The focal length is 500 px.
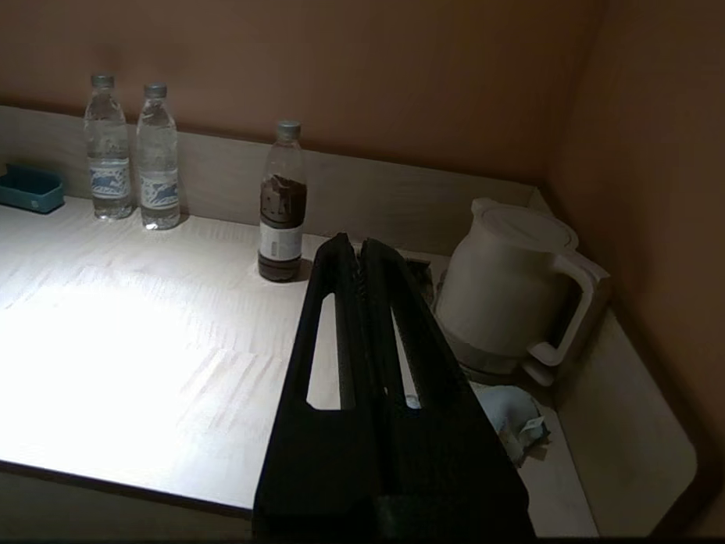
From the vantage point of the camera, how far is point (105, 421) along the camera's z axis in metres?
0.489

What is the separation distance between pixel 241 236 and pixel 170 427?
40.4cm

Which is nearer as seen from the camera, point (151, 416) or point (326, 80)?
point (151, 416)

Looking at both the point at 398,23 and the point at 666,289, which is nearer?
the point at 666,289

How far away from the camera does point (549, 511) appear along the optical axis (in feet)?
1.621

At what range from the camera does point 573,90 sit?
74.0cm

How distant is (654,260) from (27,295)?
72.6cm

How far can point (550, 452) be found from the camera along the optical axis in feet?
1.817

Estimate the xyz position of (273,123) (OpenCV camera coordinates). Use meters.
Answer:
(-0.145, -0.238, 0.804)

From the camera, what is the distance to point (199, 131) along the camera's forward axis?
809mm

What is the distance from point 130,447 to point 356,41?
604mm

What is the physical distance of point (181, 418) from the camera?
51.0cm

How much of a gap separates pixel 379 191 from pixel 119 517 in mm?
577

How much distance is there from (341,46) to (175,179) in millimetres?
327

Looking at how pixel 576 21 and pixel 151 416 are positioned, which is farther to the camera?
pixel 576 21

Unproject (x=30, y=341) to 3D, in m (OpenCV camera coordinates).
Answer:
(-0.391, 0.081, 0.563)

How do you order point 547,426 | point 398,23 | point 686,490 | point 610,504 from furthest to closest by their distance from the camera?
point 398,23 > point 547,426 > point 610,504 > point 686,490

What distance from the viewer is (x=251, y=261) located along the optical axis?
0.780 m

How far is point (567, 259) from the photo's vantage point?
536mm

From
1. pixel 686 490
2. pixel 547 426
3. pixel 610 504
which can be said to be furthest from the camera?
pixel 547 426

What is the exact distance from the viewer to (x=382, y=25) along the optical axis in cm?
71.7

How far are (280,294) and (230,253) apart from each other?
129 mm

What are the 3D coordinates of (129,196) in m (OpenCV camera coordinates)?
(-0.393, -0.127, 0.824)
